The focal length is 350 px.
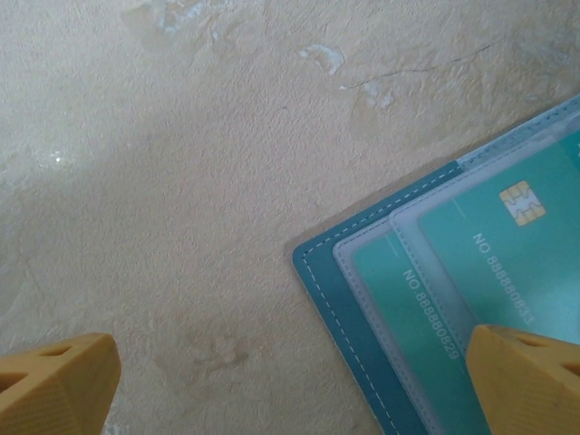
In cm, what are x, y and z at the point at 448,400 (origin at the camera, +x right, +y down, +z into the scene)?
(4.7, 5.4, 10.2)

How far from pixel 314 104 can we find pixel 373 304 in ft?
0.22

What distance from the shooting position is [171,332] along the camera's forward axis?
117mm

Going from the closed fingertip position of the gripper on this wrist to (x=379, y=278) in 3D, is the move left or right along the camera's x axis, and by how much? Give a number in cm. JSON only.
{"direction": "right", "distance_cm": 2.7}

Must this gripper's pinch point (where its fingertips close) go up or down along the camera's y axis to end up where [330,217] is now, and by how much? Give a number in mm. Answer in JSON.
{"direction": "up", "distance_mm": 33}

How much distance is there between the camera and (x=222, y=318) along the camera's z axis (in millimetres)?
115

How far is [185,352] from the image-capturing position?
115 millimetres

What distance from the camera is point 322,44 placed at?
0.12 m

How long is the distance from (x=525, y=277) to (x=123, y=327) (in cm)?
12.8

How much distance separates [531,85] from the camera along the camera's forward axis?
0.366 ft

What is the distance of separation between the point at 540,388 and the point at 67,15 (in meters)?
0.19

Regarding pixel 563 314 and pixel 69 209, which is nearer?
pixel 563 314

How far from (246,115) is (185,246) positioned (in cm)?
4.9

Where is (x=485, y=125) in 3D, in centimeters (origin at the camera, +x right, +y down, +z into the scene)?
(6.4, -2.9, 11.2)

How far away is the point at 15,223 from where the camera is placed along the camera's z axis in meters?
0.13

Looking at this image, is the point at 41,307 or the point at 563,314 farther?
the point at 41,307

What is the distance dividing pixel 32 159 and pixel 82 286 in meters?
0.05

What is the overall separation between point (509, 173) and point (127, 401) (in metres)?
0.14

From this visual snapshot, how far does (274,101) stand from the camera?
0.399 ft

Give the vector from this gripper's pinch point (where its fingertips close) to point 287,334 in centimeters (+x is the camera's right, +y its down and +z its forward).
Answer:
(0.0, 0.4, 1.8)

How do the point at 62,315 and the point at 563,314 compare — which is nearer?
the point at 563,314

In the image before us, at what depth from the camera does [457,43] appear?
116mm

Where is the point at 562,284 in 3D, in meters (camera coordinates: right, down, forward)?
(0.080, 0.020, 0.101)

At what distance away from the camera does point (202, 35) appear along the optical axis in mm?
128

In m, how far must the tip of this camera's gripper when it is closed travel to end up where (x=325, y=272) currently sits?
0.03
